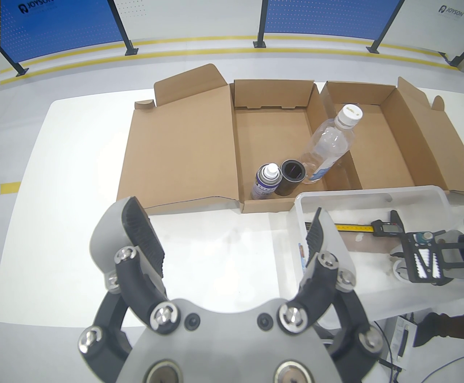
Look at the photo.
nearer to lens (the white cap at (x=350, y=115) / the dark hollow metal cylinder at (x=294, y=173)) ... white cap
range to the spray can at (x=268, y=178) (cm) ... 29.2
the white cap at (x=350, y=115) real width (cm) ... 2.9
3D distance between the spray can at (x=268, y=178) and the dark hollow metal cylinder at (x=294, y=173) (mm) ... 81
